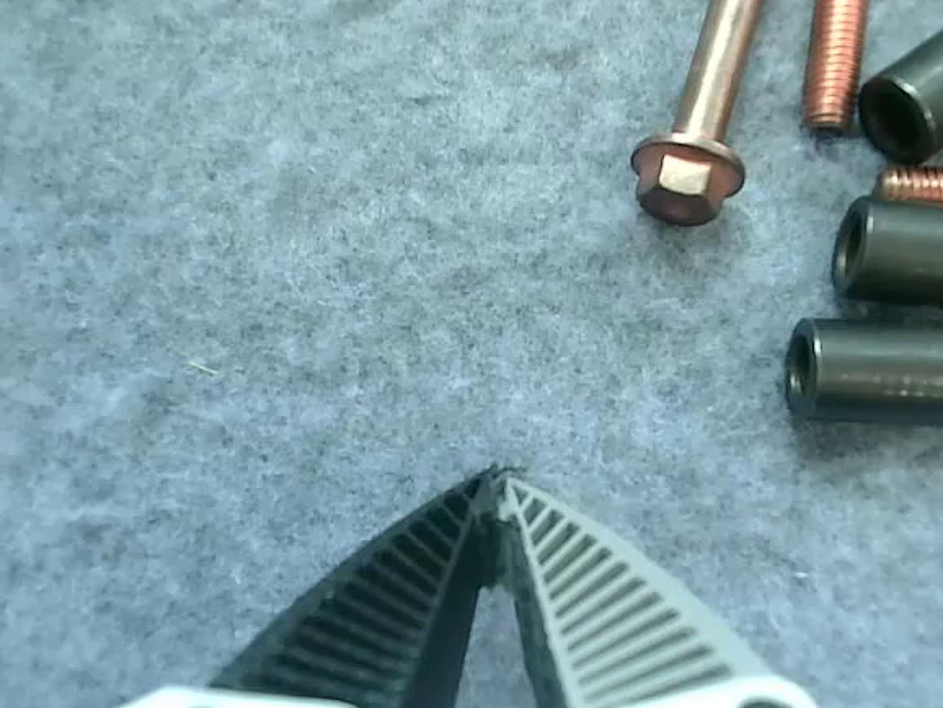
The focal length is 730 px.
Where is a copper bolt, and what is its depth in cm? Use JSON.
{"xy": [687, 170], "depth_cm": 12.5}
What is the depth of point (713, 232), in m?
0.138
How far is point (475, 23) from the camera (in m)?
0.146
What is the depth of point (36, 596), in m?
0.141
